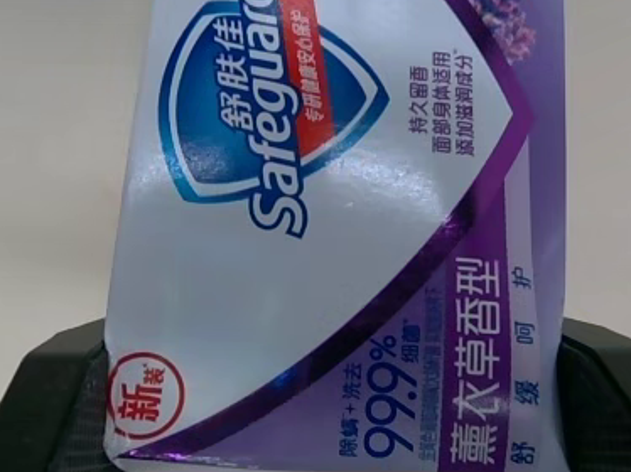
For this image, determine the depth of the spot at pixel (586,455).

about 0.075 m

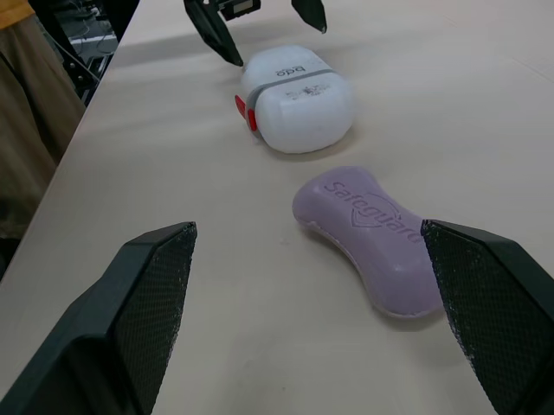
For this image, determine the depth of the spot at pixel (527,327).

about 0.061 m

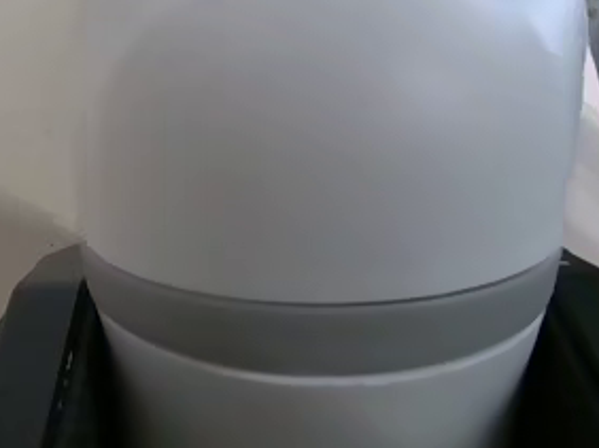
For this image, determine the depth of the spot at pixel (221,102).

about 0.061 m

